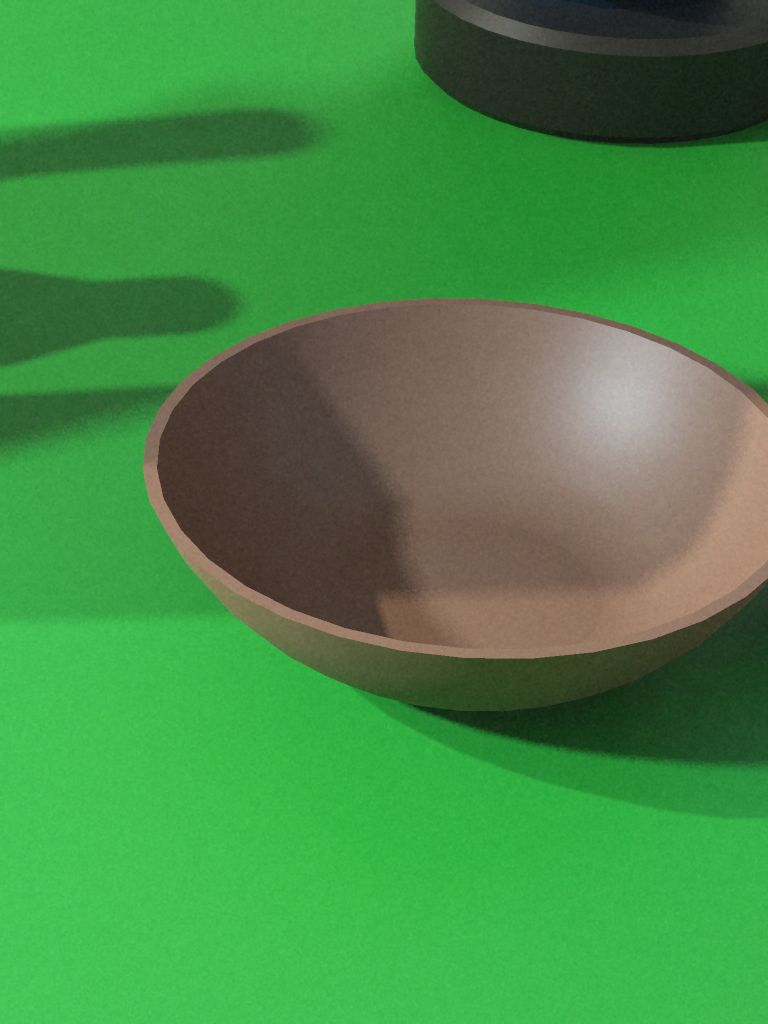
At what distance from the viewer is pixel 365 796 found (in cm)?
45.9

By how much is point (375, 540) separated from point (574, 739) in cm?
7.8

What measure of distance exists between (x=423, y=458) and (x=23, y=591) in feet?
0.330

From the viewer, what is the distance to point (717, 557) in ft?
1.646

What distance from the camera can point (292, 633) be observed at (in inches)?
17.52

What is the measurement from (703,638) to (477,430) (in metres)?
0.108

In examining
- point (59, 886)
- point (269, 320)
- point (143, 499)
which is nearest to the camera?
point (59, 886)

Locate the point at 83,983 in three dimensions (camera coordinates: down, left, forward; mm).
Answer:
(85, 54, 414)

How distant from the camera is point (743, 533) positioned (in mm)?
499

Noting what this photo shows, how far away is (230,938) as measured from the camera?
0.425 meters

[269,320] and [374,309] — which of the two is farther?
[269,320]

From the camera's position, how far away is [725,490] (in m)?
0.513

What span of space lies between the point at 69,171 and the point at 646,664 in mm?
314

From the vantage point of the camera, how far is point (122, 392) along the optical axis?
0.587 m

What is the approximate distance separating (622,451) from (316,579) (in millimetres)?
80

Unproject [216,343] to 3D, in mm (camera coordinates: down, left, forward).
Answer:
(-45, 45, 610)

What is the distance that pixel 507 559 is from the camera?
0.523 m

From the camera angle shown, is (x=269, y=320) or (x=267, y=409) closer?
(x=267, y=409)

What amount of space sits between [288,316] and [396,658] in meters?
0.206

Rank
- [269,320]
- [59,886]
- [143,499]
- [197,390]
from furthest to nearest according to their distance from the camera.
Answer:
1. [269,320]
2. [143,499]
3. [197,390]
4. [59,886]

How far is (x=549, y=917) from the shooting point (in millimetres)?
432

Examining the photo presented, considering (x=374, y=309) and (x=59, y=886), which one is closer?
(x=59, y=886)

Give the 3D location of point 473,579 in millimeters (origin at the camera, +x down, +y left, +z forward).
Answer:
(15, -20, 516)
